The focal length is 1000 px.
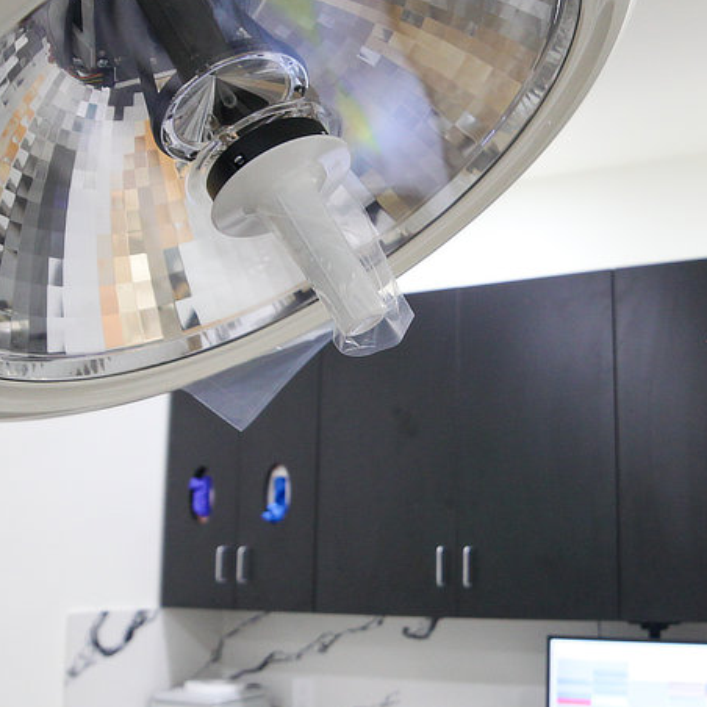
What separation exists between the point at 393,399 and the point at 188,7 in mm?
2389

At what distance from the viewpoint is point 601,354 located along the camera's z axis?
102 inches

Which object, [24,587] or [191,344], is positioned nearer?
[191,344]

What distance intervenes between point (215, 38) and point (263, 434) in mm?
2569

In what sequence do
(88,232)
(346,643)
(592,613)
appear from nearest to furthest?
(88,232) → (592,613) → (346,643)

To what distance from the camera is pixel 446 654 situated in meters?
2.93

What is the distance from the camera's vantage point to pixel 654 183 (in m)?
3.00

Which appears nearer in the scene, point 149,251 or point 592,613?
point 149,251

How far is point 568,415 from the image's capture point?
102 inches

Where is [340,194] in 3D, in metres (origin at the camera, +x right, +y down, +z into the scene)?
(-0.01, -0.09, 0.56)

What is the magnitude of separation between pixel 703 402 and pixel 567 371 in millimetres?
363

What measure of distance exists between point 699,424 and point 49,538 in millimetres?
1767

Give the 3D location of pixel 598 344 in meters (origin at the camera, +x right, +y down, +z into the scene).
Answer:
(0.65, -0.02, 2.61)

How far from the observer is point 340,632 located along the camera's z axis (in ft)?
10.2

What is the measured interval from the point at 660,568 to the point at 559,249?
43.6 inches

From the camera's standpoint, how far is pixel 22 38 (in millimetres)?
446

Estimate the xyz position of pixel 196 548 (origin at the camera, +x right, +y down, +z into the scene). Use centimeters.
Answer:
(-48, 61, 308)

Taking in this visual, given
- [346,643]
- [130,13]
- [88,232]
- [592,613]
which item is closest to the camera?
[130,13]

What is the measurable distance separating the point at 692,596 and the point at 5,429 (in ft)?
5.99

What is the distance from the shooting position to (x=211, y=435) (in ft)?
10.2

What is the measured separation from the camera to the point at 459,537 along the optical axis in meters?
2.65

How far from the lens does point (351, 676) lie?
306cm
